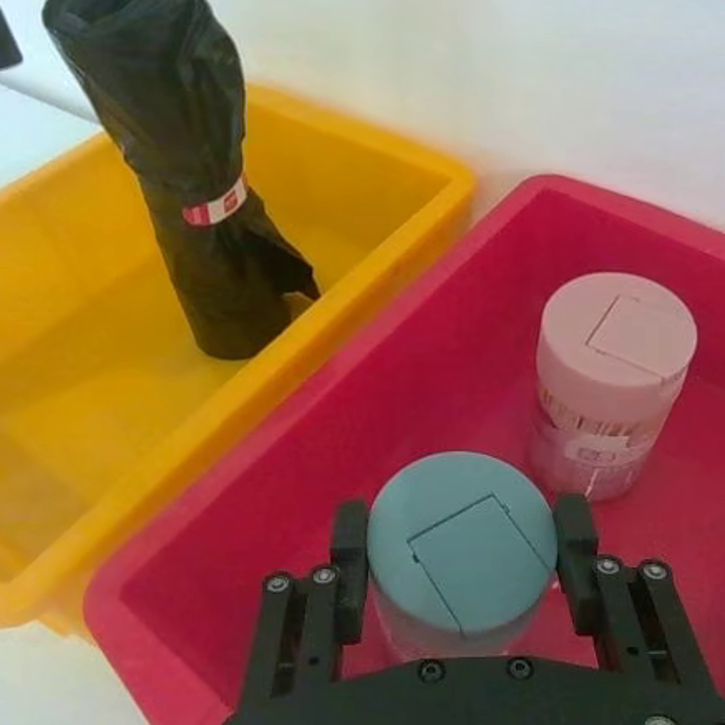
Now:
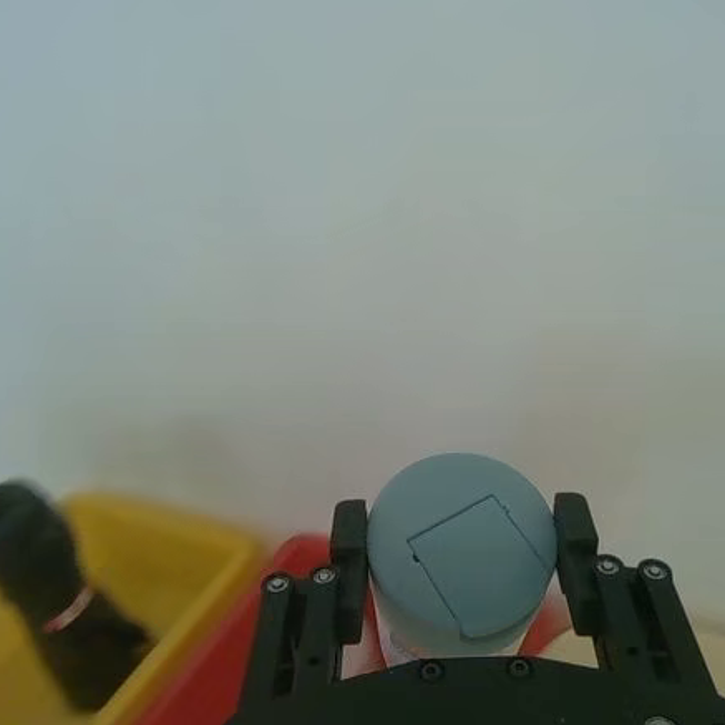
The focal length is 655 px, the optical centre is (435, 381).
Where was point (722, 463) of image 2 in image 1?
out of view
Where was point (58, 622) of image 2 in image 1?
[206, 214]
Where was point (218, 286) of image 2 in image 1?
out of view
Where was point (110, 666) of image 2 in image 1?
[260, 305]
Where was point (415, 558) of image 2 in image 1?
moved
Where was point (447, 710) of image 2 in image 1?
on the gripper
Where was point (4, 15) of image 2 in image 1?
out of view
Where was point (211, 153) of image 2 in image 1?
out of view
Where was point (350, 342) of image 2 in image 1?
out of view
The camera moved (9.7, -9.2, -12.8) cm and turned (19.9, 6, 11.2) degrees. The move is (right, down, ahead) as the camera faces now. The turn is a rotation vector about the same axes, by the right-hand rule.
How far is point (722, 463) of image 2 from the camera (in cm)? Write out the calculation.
Match in image 1: out of view, so can't triangulate
Depth ≈ 29.4 cm
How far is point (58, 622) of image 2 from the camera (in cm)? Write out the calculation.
Match in image 1: (206, 214)
Lens distortion: small
Corrected for the turn = (206, 214) rotated by (-19.9, -6, -11.2) degrees = (123, 498)
Parallax in y = 498 − 622 = -124 px
Pixels from centre = 498 − 381 = 117 px
Depth = (focal length × move down − pixels from centre × move ahead) / parallax = (655 × (-9.2) − 117 × (-12.8)) / (-124) = (-6026 − (-1497.6)) / (-124) = -4528.4 / (-124) = 36.5 cm
